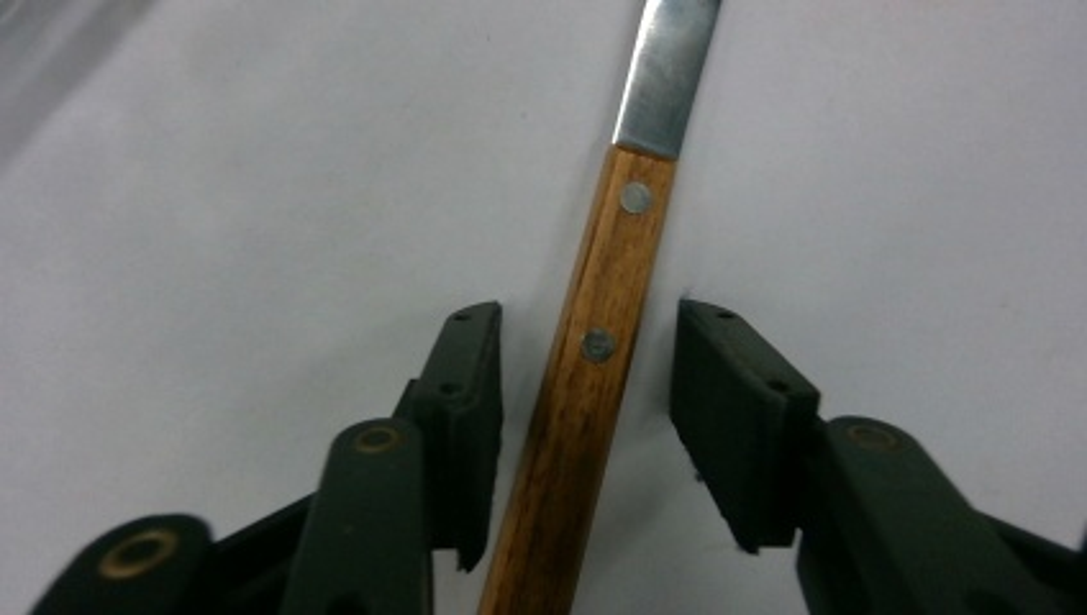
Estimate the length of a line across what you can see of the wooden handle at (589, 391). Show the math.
Actual size: about 1.4 cm
Edge pixels: (543, 378), (618, 399)
Size in pixels = sqrt((618 - 543)^2 + (399 - 378)^2) = 78 px
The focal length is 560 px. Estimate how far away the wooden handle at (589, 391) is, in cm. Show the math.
Distance from the camera = focal length * actual size / size in pixels = 560 * 1.4 / 78 = 10.1 cm
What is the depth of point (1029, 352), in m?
0.109
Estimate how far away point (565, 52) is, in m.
0.110
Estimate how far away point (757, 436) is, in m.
0.069
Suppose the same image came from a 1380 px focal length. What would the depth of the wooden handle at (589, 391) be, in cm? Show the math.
Distance from the camera = focal length * actual size / size in pixels = 1380 * 1.4 / 78 = 24.8 cm
